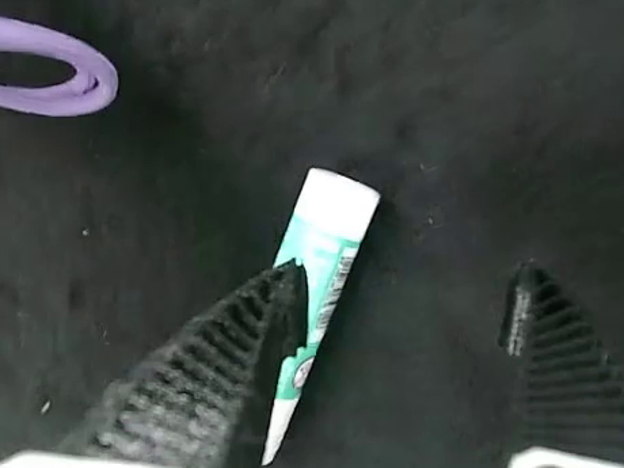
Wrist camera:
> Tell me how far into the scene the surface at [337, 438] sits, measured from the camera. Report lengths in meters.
0.183 meters
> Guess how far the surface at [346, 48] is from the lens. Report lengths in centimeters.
16.9 centimeters
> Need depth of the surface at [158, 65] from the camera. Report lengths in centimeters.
18.9 centimeters
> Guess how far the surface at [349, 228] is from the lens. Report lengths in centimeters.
16.0 centimeters
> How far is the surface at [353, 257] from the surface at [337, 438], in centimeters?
5.6 centimeters
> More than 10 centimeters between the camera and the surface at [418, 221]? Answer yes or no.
Yes
